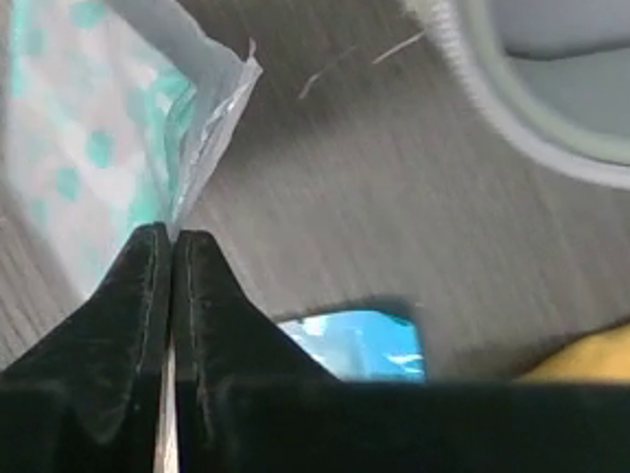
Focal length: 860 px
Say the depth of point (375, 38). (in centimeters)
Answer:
22.7 centimeters.
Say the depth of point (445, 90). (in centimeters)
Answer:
23.3 centimeters.
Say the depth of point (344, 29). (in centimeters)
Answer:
22.5 centimeters.
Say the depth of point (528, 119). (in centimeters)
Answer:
15.2 centimeters.
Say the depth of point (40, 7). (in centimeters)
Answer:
21.6 centimeters.
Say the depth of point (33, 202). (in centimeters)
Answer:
24.0 centimeters.
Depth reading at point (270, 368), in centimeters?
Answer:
8.8 centimeters.
